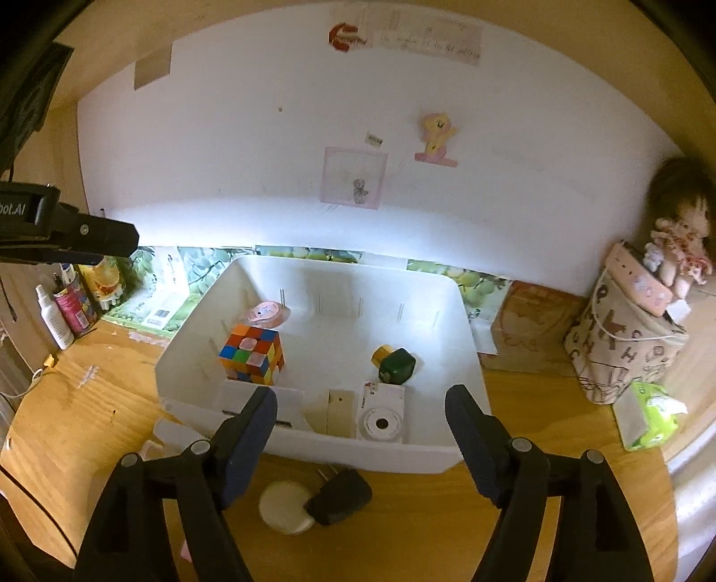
Would the colourful puzzle cube located at [252, 355] be farther from the viewpoint than the black plug located at [340, 497]? Return JSON.
=> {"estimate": true}
Would the gold cap located at [381, 355] be farther from the viewpoint than the pink tape roll located at [265, 314]? Return JSON.
=> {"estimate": false}
Would the white camera-like box located at [381, 414] be farther from the viewpoint than the cream round disc located at [287, 507]? Return JSON.
=> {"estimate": true}
Would point [417, 376] be farther from the viewpoint than point [428, 147]? Return JSON.
=> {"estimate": true}
